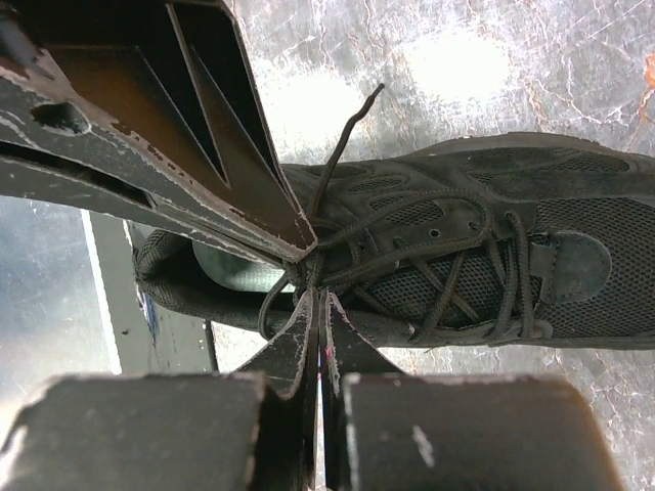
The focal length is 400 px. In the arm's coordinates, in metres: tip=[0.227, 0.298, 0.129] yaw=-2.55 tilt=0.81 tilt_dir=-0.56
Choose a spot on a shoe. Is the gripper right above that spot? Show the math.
Shoe: pixel (515, 237)
Spot straight below the gripper: (394, 254)
Gap right in the image ~ 0.066 m
Gap up in the image ~ 0.022 m
Image right, in the arm's axes = (cos(yaw), sin(yaw)) = (cos(-2.55), sin(-2.55)) = (-0.830, -0.558)
Image up, in the arm's axes = (-sin(yaw), cos(yaw)) = (0.558, -0.830)
Move = gap right * image right + gap up * image up = 0.066 * (-0.830, -0.558) + 0.022 * (0.558, -0.830) = (-0.043, -0.055) m
Goal = tip + move = (0.227, 0.298) + (-0.043, -0.055) = (0.184, 0.243) m
Distance to move = sqrt((-0.043)**2 + (-0.055)**2) = 0.070 m
Lined up (within 0.02 m)? 0.070 >= 0.02, so no
